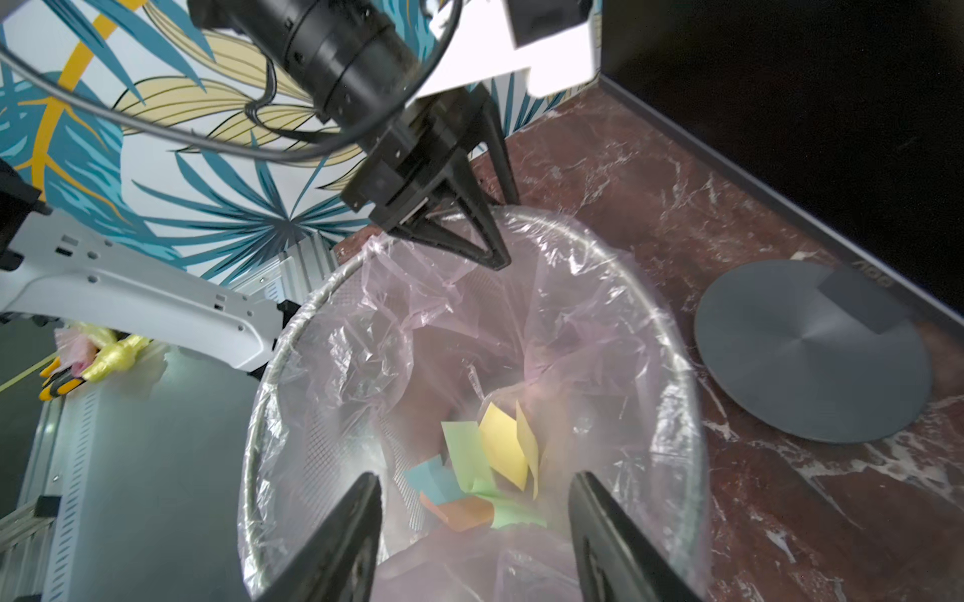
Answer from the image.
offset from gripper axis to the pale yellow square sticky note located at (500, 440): Right 2.3 centimeters; down 17.6 centimeters.
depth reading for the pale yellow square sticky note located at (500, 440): 32.9 centimeters.
